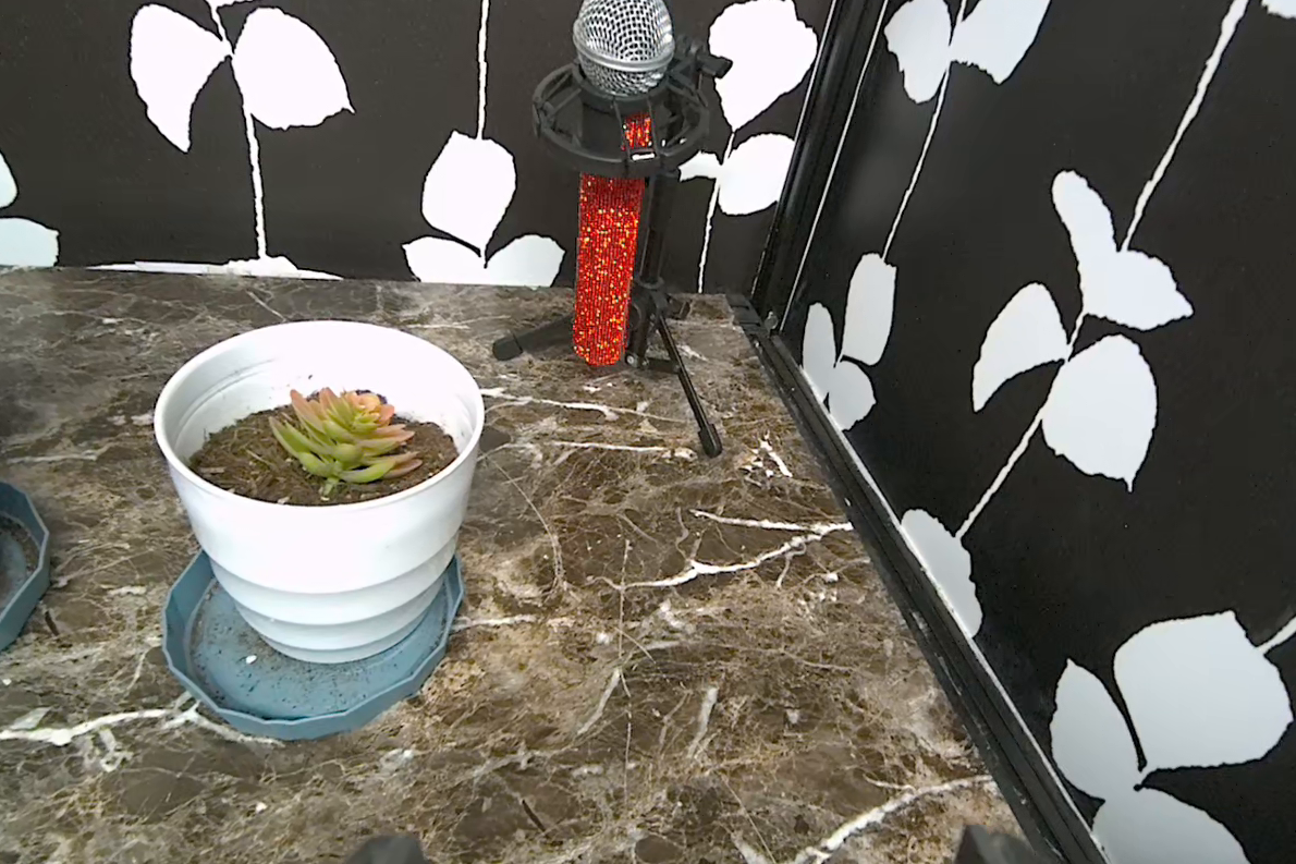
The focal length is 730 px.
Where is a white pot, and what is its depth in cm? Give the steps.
Position in the image: (331, 575)
Edge pixels: (279, 325), (407, 628)
Size in pixels = sqrt((407 - 279)^2 + (628 - 325)^2) = 329 px
Actual size ≈ 14.9 cm
Distance = focal length * actual size / size in pixels = 730 * 14.9 / 329 = 33.1 cm
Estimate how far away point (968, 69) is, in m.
0.524
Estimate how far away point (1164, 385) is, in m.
0.395
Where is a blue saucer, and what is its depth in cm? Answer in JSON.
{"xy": [280, 698], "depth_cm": 34.5}
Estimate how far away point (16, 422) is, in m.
0.435
